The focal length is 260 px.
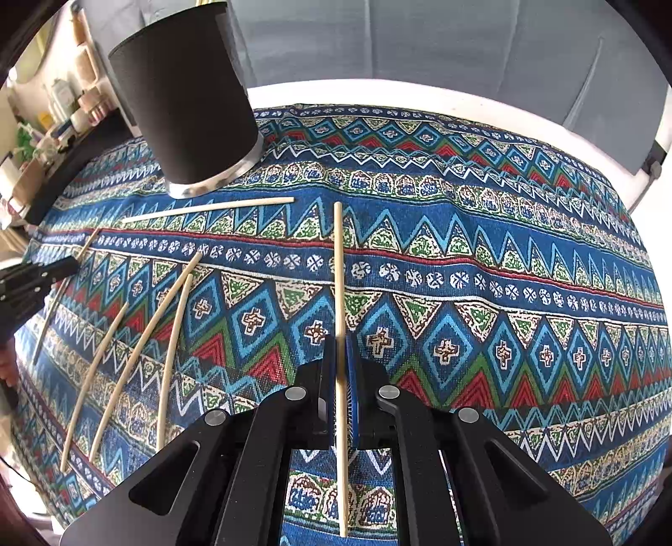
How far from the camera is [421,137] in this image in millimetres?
226

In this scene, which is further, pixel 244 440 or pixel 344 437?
pixel 344 437

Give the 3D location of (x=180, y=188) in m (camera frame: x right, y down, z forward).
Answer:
(-0.146, -0.087, 0.202)

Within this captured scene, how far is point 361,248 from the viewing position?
160mm

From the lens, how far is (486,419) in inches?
2.41

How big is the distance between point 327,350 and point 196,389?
0.276ft

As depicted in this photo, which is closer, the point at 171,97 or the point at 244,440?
the point at 244,440

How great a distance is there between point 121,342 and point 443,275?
0.228 m

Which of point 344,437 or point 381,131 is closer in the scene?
point 344,437

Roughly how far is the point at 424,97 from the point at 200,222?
36.2cm

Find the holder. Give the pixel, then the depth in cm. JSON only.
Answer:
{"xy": [185, 101], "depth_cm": 13.4}

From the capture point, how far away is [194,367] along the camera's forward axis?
129mm

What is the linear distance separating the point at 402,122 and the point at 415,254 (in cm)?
17.6

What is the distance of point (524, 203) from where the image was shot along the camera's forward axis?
170mm

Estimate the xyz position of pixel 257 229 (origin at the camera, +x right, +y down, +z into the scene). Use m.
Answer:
(-0.055, -0.037, 0.176)

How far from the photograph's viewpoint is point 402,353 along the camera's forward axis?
127mm

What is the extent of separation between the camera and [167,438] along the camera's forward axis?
0.106 metres

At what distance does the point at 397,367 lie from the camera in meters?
0.124
